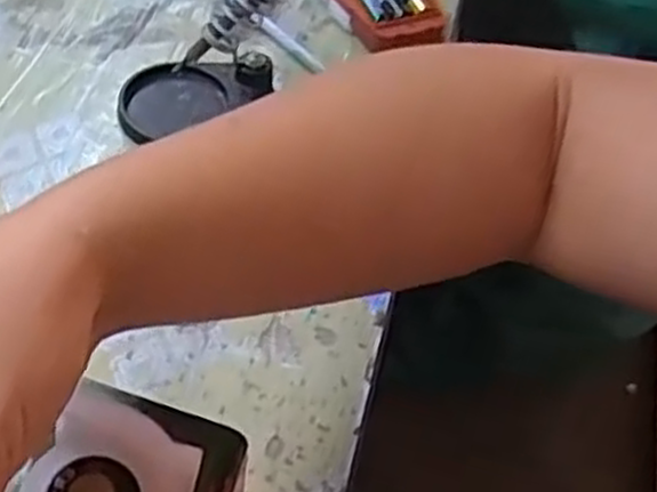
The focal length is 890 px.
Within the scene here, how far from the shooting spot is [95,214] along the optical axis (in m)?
0.23

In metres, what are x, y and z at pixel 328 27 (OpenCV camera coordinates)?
(0.000, -0.142, 0.572)

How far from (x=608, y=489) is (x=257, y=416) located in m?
1.07

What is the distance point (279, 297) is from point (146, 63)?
0.28m

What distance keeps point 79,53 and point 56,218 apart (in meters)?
0.34

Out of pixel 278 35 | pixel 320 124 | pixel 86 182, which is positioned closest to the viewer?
pixel 86 182

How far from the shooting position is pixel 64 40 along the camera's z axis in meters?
0.55

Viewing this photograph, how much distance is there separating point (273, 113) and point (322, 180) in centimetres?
2.9

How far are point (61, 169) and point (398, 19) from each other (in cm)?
22.4

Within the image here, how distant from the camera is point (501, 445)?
4.443ft

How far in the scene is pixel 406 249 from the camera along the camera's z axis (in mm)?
325

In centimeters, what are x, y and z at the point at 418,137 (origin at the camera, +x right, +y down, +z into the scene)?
(3.1, -3.8, 31.4)

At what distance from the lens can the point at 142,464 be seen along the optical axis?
0.911 feet

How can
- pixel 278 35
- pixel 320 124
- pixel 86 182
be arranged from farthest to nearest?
pixel 278 35, pixel 320 124, pixel 86 182

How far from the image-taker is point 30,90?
0.51 m

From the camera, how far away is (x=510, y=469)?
4.476 ft

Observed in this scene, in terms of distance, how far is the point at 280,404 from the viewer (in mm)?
410

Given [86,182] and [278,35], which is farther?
[278,35]

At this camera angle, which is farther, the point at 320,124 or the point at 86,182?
the point at 320,124

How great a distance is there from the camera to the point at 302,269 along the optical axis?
0.31 metres

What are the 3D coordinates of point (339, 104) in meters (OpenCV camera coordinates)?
(0.004, -0.049, 0.305)

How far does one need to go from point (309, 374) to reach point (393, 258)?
0.373 ft
